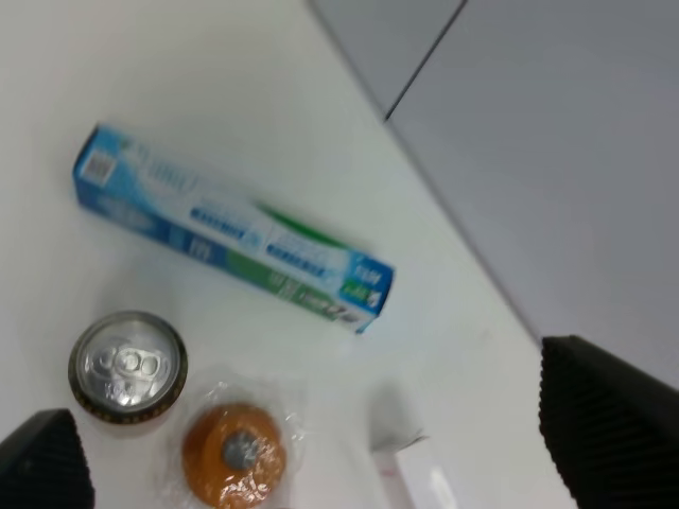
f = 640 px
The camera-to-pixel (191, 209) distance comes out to 43.8 centimeters.
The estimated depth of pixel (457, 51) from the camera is 45.4 centimeters.
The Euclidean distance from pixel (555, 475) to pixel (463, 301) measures 15.3 centimeters.
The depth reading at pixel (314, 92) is 55.8 centimeters.
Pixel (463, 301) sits 53.4 centimeters from the camera.
